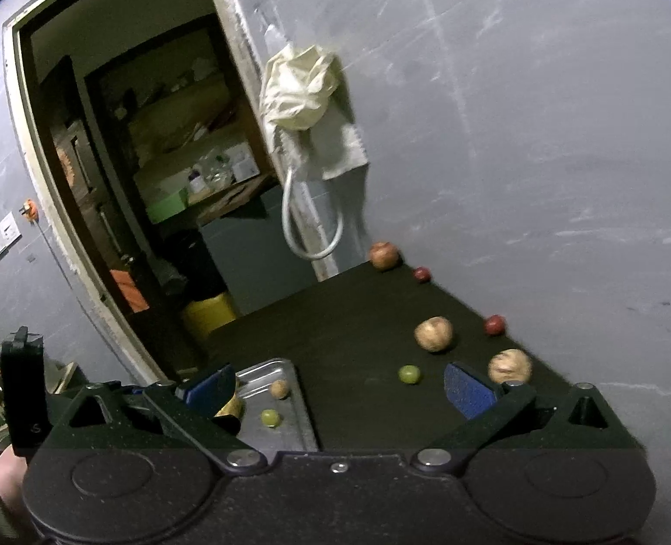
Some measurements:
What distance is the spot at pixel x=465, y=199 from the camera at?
42.0 cm
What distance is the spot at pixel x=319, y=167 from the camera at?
73.9 cm
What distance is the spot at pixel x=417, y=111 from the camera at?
42.3 cm
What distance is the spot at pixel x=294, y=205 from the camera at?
97.3 cm
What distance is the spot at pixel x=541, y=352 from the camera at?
37.2 cm
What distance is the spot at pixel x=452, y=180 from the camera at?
43.1 cm
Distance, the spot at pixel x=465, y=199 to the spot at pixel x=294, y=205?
64.1 cm
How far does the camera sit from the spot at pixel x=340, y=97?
64.1 cm
